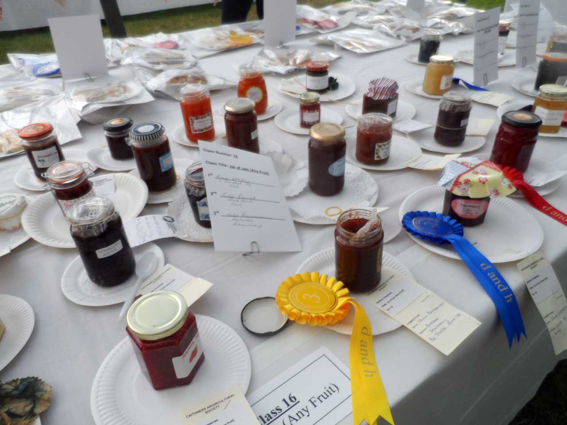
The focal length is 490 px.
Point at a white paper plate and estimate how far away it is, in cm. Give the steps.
Location: (485, 236)
Endpoints: (400, 206), (542, 242)
Size in pixels = √((542 − 400)² + (242 − 206)²) = 146 px
Actual size ≈ 20.1 cm
Distance = focal length × actual size ÷ size in pixels = 490 × 20.1 ÷ 146 = 67.5 cm
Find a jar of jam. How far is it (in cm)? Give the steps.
Location: (164, 338)
Endpoints: (151, 293), (179, 384)
Size in pixels = √((179 − 151)² + (384 − 293)²) = 95 px
Actual size ≈ 9.0 cm
Distance = focal length × actual size ÷ size in pixels = 490 × 9.0 ÷ 95 = 46.4 cm
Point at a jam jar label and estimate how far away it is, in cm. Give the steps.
Location: (188, 358)
Endpoints: (177, 378), (198, 333)
Size in pixels = √((198 − 177)² + (378 − 333)²) = 50 px
Actual size ≈ 4.8 cm
Distance = focal length × actual size ÷ size in pixels = 490 × 4.8 ÷ 50 = 47.0 cm
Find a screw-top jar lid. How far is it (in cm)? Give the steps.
Location: (157, 315)
Endpoints: (128, 325), (186, 304)
Size in pixels = √((186 − 128)² + (325 − 304)²) = 62 px
Actual size ≈ 5.7 cm
Distance = focal length × actual size ÷ size in pixels = 490 × 5.7 ÷ 62 = 45.0 cm
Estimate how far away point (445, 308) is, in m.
0.559
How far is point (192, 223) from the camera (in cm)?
71.5
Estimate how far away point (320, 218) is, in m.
0.713
